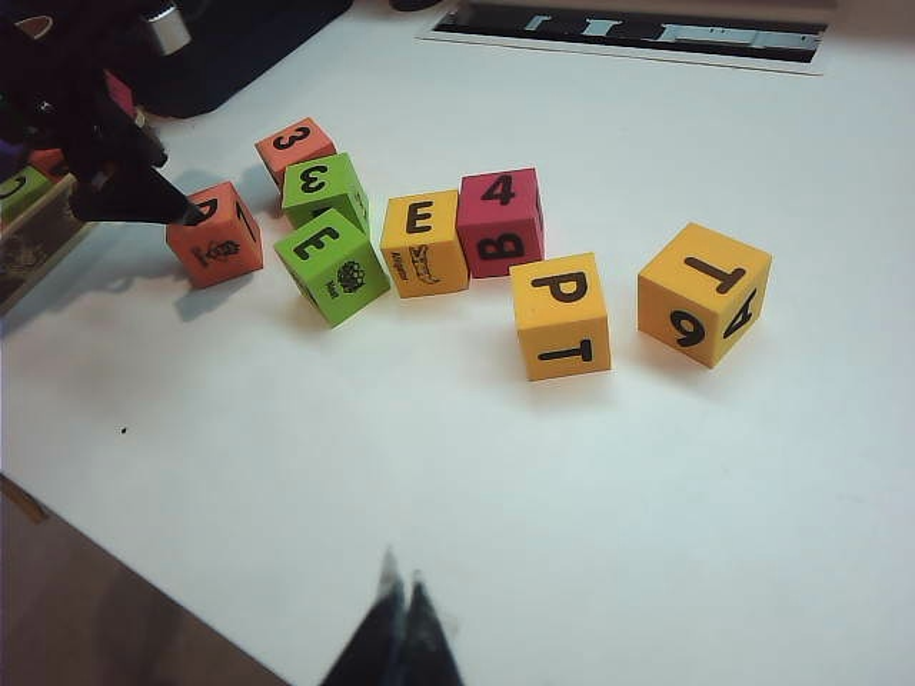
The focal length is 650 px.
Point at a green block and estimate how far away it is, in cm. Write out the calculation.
Location: (329, 256)
Edge pixels: (307, 223), (363, 306)
Span in the image = sqrt((363 - 307)^2 + (306 - 223)^2) = 100 px
True span: about 6.9 cm
Distance = focal length * true span / span in the image = 650 * 6.9 / 100 = 44.9 cm
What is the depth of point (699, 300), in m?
0.34
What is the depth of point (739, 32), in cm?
57.3
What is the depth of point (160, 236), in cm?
56.9
